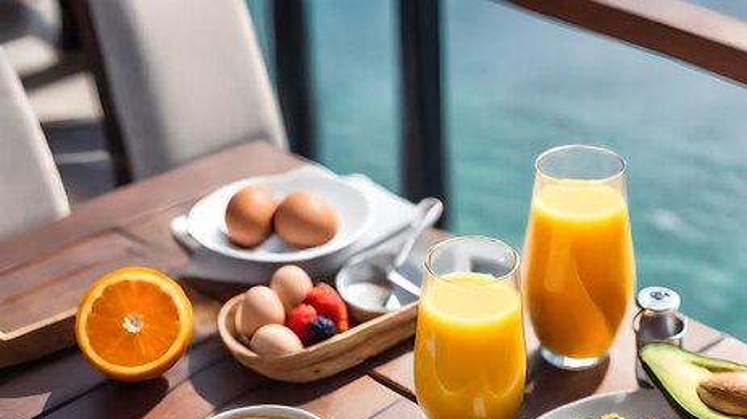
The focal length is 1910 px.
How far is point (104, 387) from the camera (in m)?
1.473
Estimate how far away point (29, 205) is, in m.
1.862
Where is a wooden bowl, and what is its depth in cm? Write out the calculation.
Location: (323, 350)
Edge pixels: (231, 353), (412, 334)
Apparent size = sqrt((412 - 231)**2 + (353 - 334)**2) = 182 px
Physical size ~ 13.9 cm
Distance = focal length * physical size / apparent size = 1910 * 13.9 / 182 = 145.9 cm
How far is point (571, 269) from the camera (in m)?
1.463
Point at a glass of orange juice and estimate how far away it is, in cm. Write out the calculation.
Location: (578, 255)
Edge pixels: (575, 368), (581, 145)
Apparent size = sqrt((581 - 575)**2 + (368 - 145)**2) = 223 px
Physical size ~ 17.1 cm
Distance = focal length * physical size / apparent size = 1910 * 17.1 / 223 = 146.5 cm
